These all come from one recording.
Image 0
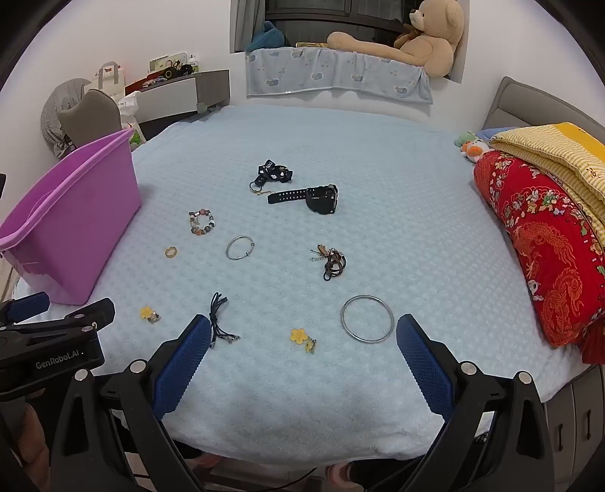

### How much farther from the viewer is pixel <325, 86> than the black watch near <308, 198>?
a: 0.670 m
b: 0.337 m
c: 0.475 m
a

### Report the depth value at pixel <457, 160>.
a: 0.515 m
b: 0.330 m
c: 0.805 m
c

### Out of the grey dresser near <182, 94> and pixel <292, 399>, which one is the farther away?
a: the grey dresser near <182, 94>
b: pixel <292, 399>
a

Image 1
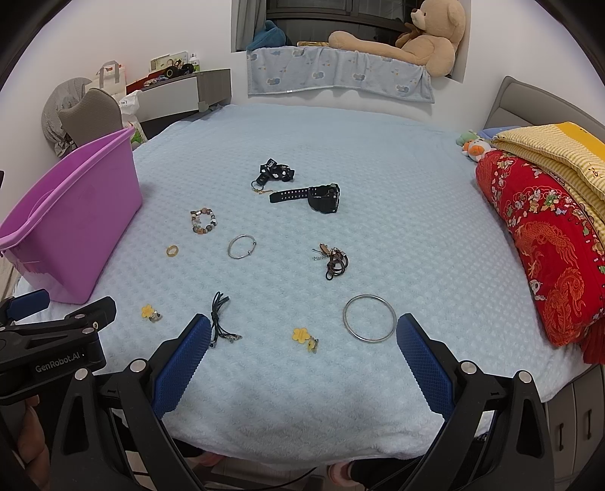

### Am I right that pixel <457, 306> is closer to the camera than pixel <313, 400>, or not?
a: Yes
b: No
b

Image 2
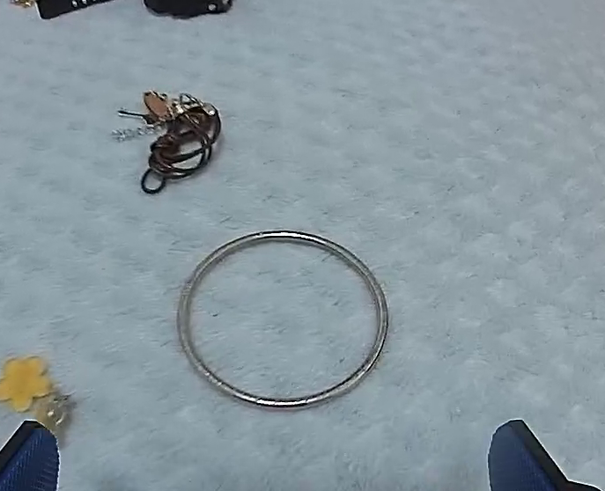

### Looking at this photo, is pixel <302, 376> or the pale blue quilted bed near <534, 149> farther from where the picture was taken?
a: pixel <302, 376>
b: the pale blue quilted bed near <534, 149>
b

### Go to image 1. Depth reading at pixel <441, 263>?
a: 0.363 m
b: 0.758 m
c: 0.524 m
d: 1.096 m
a

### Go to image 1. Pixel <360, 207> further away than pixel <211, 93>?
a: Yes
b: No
b

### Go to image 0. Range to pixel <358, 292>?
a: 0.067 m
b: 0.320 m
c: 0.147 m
b

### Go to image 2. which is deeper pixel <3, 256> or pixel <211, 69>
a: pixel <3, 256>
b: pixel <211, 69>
b

